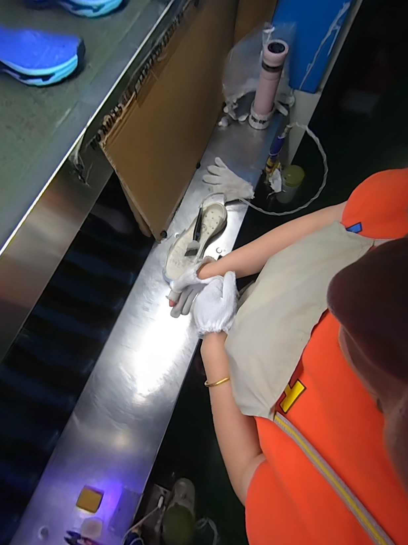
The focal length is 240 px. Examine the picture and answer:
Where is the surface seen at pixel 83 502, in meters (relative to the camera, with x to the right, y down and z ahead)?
(-0.274, 0.522, 0.539)

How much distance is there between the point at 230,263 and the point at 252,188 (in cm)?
41.6

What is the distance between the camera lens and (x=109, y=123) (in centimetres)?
37.3

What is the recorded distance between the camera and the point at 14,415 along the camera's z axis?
25.52 inches

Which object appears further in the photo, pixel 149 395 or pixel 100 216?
pixel 100 216

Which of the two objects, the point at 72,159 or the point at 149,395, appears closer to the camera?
the point at 72,159

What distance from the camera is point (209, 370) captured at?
0.388 m

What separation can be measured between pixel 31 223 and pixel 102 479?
61.7cm

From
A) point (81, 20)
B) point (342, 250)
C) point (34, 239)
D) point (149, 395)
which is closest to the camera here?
point (342, 250)

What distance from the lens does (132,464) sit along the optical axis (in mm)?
574

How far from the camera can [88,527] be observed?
1.731 ft

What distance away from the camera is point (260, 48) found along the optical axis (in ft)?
2.626

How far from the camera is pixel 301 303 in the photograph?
247 millimetres

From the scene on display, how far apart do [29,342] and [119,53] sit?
743mm

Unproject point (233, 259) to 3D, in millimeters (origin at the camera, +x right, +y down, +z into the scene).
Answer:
(56, -24, 453)

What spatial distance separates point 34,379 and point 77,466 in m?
0.260

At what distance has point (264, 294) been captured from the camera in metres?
0.308

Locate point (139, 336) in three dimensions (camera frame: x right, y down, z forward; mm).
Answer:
(-181, 179, 662)

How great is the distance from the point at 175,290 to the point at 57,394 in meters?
0.498

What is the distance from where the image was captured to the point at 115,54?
39.0 centimetres

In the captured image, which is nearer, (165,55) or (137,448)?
(165,55)

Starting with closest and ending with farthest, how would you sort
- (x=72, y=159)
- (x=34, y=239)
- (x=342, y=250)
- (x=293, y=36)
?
(x=342, y=250) < (x=72, y=159) < (x=34, y=239) < (x=293, y=36)

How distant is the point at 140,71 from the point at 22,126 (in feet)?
0.683
